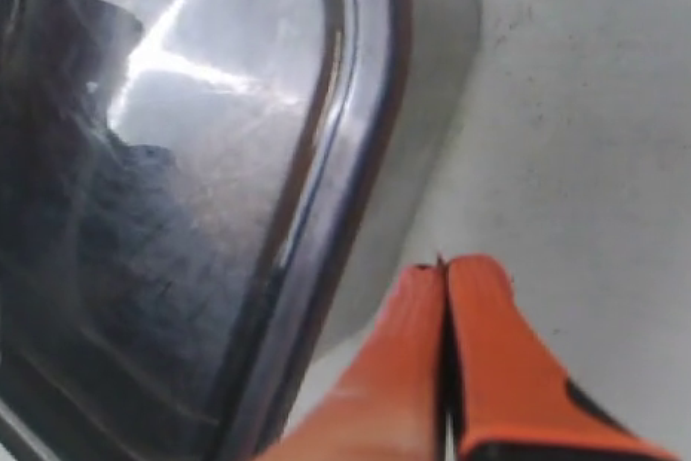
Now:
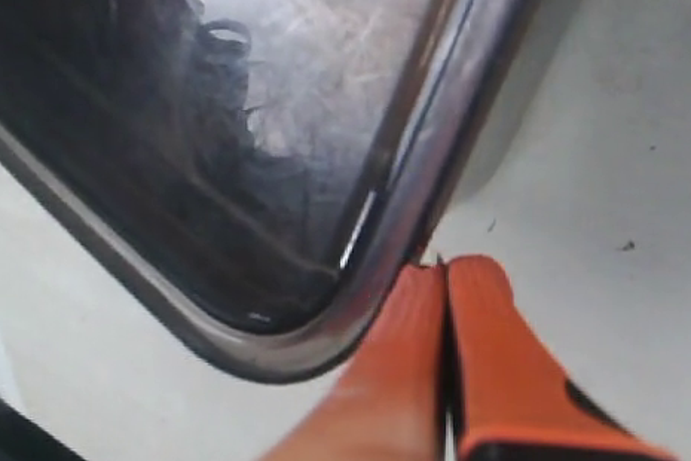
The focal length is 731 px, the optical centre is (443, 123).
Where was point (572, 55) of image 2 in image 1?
[438, 205]
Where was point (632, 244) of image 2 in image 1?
hidden
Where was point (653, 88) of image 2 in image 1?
[507, 236]
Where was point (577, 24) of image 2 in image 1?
[439, 178]
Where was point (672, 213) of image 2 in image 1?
hidden
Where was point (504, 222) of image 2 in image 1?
hidden
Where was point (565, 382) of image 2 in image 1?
on the gripper
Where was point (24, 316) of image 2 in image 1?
out of view
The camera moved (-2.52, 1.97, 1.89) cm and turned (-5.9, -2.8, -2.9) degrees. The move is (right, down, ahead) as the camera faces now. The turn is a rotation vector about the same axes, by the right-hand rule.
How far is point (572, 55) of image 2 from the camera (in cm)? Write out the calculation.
In image 1: (438, 205)
Lens distortion: small
With the camera's turn undone = (438, 205) rotated by (5.9, 2.8, 2.9) degrees = (471, 130)
Shift in x = 471 - 572 = -101 px
Pixels from centre = 471 - 443 = 28 px
Depth = (focal length × move right - pixels from centre × move ahead) / shift = (731 × (-2.52) - 28 × 1.89) / (-101) = (-1842.12 - 52.92) / (-101) = -1895.04 / (-101) = 18.8 cm
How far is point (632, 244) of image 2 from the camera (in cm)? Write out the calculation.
In image 1: hidden, so can't triangulate
Estimated depth ≈ 18.8 cm
